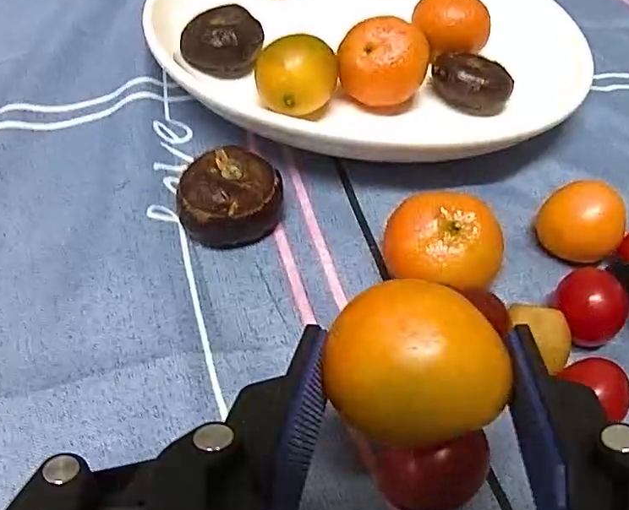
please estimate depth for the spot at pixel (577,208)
0.186 meters
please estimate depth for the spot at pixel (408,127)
0.238 meters
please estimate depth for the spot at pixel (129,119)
0.236 meters
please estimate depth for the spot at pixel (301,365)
0.107 meters
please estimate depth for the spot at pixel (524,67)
0.276 meters
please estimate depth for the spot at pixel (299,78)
0.211 meters
